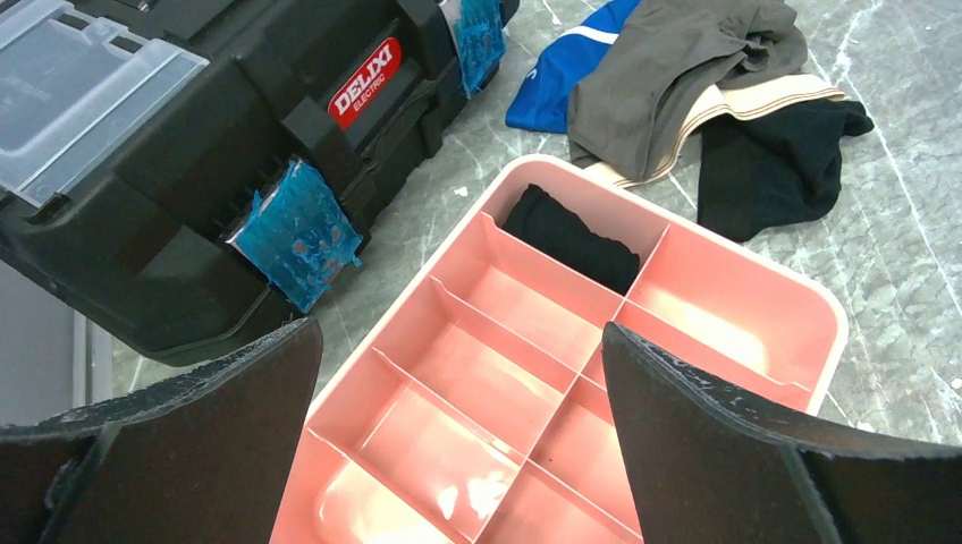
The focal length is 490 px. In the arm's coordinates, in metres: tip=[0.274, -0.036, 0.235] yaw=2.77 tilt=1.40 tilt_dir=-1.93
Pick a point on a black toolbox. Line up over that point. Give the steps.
Black toolbox: pixel (115, 227)
Where the gripper would land: (497, 455)
Offset right in the picture ≈ -0.159 m
Offset up in the picture ≈ 0.065 m
Picture right, in the arm's axes = (cos(yaw), sin(yaw)) = (cos(2.77), sin(2.77)) = (-0.932, 0.363)
Picture up, in the arm's axes = (-sin(yaw), cos(yaw)) = (-0.363, -0.932)
Move = offset right · picture right + offset up · picture up = -0.159 · (-0.932, 0.363) + 0.065 · (-0.363, -0.932) = (0.125, -0.118) m
Goal = tip + move = (0.274, -0.036) + (0.125, -0.118) = (0.399, -0.154) m
Distance to move = √(0.125² + (-0.118)²) = 0.172 m
Lined up before moving (within 0.02 m)? 0.172 ≥ 0.02, so no
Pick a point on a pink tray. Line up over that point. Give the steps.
Pink tray: pixel (458, 448)
Where the gripper would land: (497, 455)
Offset right in the picture ≈ -0.028 m
Offset up in the picture ≈ 0.005 m
Picture right, in the arm's axes = (cos(yaw), sin(yaw)) = (cos(2.77), sin(2.77)) = (-0.932, 0.363)
Picture up, in the arm's axes = (-sin(yaw), cos(yaw)) = (-0.363, -0.932)
Move = offset right · picture right + offset up · picture up = -0.028 · (-0.932, 0.363) + 0.005 · (-0.363, -0.932) = (0.024, -0.015) m
Goal = tip + move = (0.274, -0.036) + (0.024, -0.015) = (0.298, -0.051) m
Distance to move = √(0.024² + (-0.015)²) = 0.028 m
Lined up before moving (within 0.02 m)? 0.028 ≥ 0.02, so no
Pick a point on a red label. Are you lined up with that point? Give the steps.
Red label: pixel (376, 73)
Where the gripper would land: (497, 455)
Offset right in the picture ≈ -0.072 m
Offset up in the picture ≈ 0.217 m
Picture right, in the arm's axes = (cos(yaw), sin(yaw)) = (cos(2.77), sin(2.77)) = (-0.932, 0.363)
Picture up, in the arm's axes = (-sin(yaw), cos(yaw)) = (-0.363, -0.932)
Move = offset right · picture right + offset up · picture up = -0.072 · (-0.932, 0.363) + 0.217 · (-0.363, -0.932) = (-0.012, -0.228) m
Goal = tip + move = (0.274, -0.036) + (-0.012, -0.228) = (0.262, -0.264) m
Distance to move = √((-0.012)² + (-0.228)²) = 0.228 m
Lined up (within 0.02 m)? 0.228 ≥ 0.02, so no
